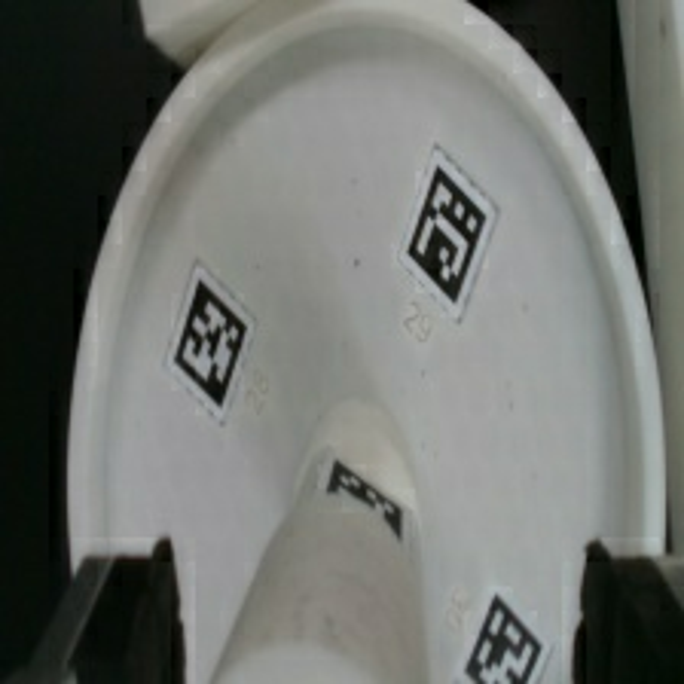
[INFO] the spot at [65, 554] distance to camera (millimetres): 184
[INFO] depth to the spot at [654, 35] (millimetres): 144
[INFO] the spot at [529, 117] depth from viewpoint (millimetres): 154
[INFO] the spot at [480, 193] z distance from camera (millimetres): 162
